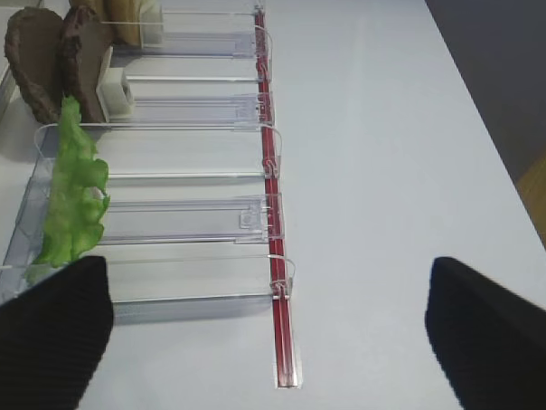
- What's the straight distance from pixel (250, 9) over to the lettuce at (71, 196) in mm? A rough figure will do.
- That's roughly 338 mm.
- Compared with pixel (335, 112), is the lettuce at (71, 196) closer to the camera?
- Yes.
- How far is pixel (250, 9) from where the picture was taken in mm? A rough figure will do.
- Close to 495 mm.
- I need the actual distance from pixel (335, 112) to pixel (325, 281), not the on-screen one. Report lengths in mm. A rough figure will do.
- Straight line: 171 mm.
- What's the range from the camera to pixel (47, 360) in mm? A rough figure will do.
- Around 92 mm.
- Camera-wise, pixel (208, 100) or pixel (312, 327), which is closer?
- Closer: pixel (312, 327)
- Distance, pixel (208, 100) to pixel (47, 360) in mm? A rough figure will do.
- That's roughly 341 mm.
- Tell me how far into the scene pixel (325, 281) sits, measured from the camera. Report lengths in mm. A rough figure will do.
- Looks like 311 mm.
